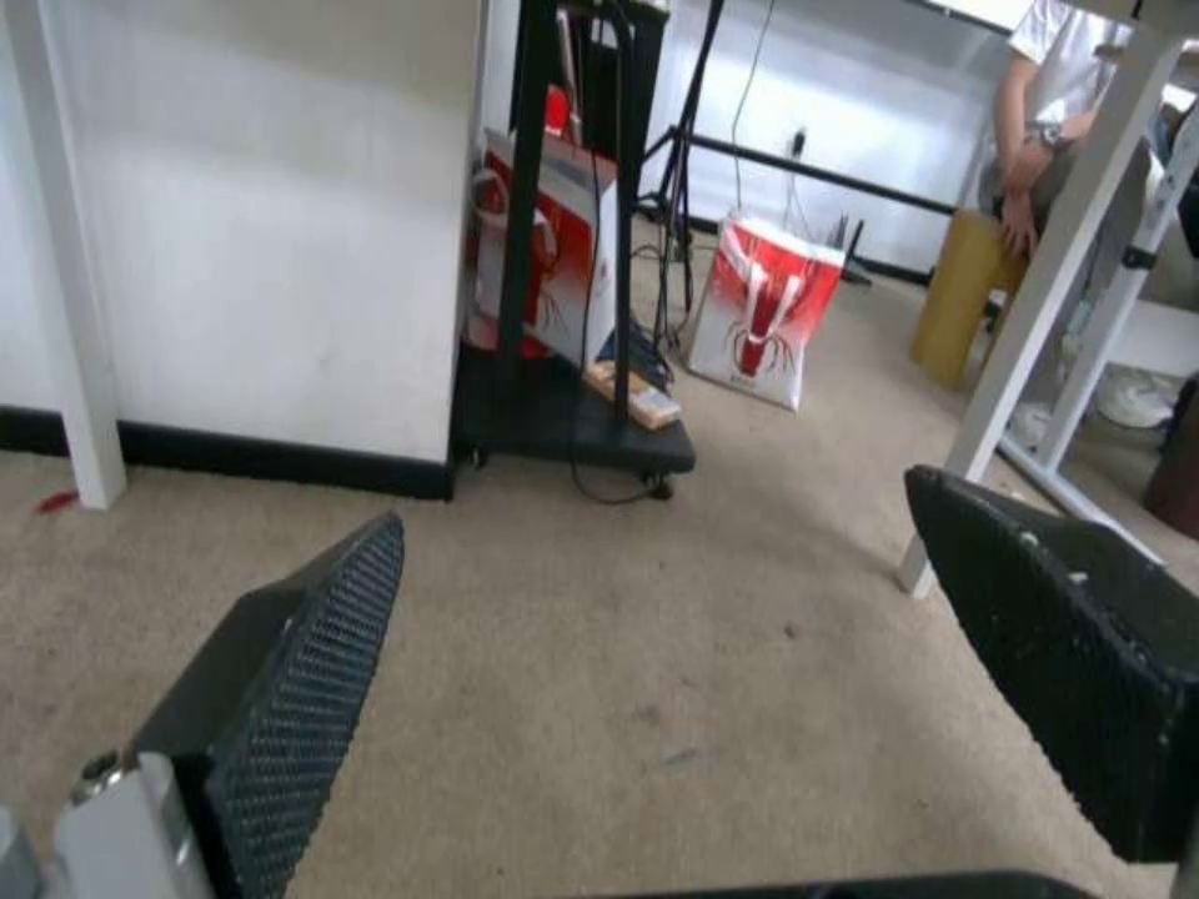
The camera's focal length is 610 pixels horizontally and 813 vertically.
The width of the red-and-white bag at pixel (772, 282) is two hundred sixty-two millimetres.
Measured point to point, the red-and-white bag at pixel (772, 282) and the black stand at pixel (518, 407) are six hundred ninety millimetres apart.
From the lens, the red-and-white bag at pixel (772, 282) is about one thousand three hundred seventy-nine millimetres away.
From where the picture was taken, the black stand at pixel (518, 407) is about one thousand five millimetres away.
